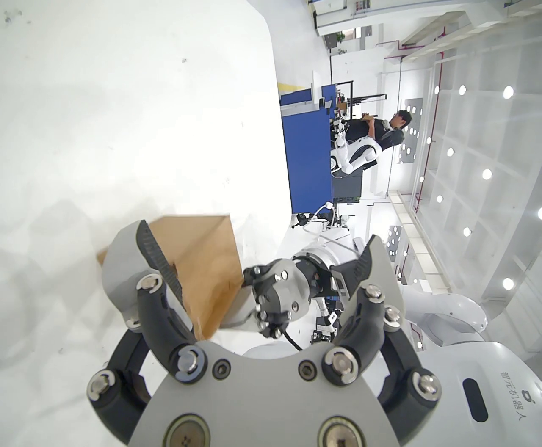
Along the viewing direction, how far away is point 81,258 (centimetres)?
14.5 centimetres.
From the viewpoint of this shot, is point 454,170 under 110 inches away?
no
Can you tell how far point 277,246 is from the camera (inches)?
I'd estimate 24.5 inches.
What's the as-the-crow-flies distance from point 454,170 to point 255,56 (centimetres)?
approx 713.2 centimetres
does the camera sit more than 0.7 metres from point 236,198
no
